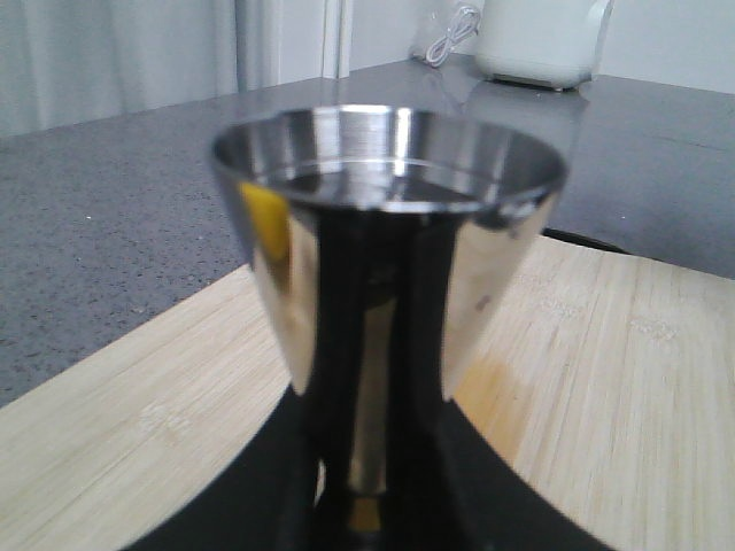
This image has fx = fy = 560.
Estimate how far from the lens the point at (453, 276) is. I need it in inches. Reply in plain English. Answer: The z-distance from the camera to the point at (453, 276) is 3 in.
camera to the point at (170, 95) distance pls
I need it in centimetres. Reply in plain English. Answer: Along the camera's viewing axis, the point at (170, 95) is 64 cm out.
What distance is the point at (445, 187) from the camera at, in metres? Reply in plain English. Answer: The distance between the lens and the point at (445, 187) is 0.11 m.
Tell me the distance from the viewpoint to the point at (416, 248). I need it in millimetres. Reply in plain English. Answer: The point at (416, 248) lies at roughly 63 mm from the camera.
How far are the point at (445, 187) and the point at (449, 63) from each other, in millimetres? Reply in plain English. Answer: From the point at (445, 187) to the point at (449, 63) it is 1091 mm.
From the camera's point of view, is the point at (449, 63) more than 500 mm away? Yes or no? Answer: yes
